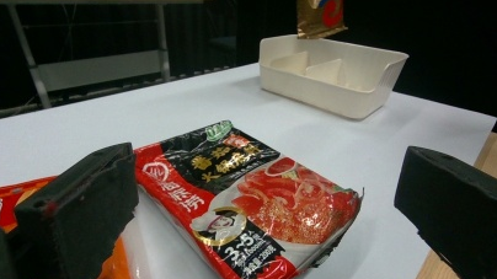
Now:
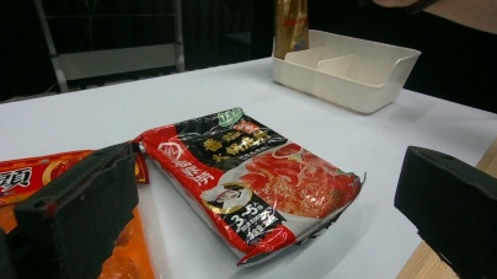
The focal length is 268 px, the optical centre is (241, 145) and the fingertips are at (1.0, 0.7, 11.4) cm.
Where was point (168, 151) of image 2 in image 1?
[154, 172]
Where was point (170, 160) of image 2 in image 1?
[156, 183]
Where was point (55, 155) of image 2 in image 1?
[30, 182]
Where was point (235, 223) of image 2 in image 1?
[230, 256]
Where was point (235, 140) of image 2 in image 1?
[225, 157]
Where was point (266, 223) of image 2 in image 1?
[263, 255]
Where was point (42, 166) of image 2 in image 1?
[14, 196]
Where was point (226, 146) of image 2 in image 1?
[216, 164]
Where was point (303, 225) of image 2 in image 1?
[303, 254]
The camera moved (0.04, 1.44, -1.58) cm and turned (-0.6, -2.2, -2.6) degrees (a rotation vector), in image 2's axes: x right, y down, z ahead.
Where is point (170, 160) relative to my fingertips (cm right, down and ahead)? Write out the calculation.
In image 1: (156, 183)
Lens distortion: small
With the camera's turn undone = (156, 183) rotated by (0.6, 2.2, 2.6) degrees = (166, 176)
Disparity in y = 176 − 160 = 16 px
Pixels from centre = 176 − 145 = 31 px
Depth = (focal length × move down − pixels from centre × move ahead) ÷ disparity = (268 × 1.44 − 31 × (-1.58)) ÷ 16 = (385.92 − (-48.98)) ÷ 16 = 434.9 ÷ 16 = 27.2 cm
Right of the camera = (x − centre x) × depth ÷ focal length = (170 − 241) × 27.2 ÷ 268 = -7.2 cm
Down from the camera = (y − centre y) × depth ÷ focal length = (160 − 145) × 27.2 ÷ 268 = 1.5 cm
Offset = (right, down, depth) − fingertips = (-7.2, 1.5, 27.2) − (1.0, 0.7, 11.4) = (-8.2, 0.8, 15.8) cm
Is that point where the fingertips would close? no
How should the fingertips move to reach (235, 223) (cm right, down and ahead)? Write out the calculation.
In image 1: (230, 256)
Lens distortion: small
With the camera's turn undone = (230, 256) rotated by (0.6, 2.2, 2.6) degrees = (235, 252)
Disparity in y = 252 − 223 = 29 px
Pixels from centre = 252 − 145 = 107 px
Depth = (focal length × move down − pixels from centre × move ahead) ÷ disparity = (268 × 1.44 − 107 × (-1.58)) ÷ 29 = (385.92 − (-169.06)) ÷ 29 = 554.98 ÷ 29 = 19.1 cm
Right of the camera = (x − centre x) × depth ÷ focal length = (235 − 241) × 19.1 ÷ 268 = -0.4 cm
Down from the camera = (y − centre y) × depth ÷ focal length = (223 − 145) × 19.1 ÷ 268 = 5.6 cm
Offset = (right, down, depth) − fingertips = (-0.4, 5.6, 19.1) − (1.0, 0.7, 11.4) = (-1.4, 4.9, 7.7) cm
Is that point where the fingertips would close? no
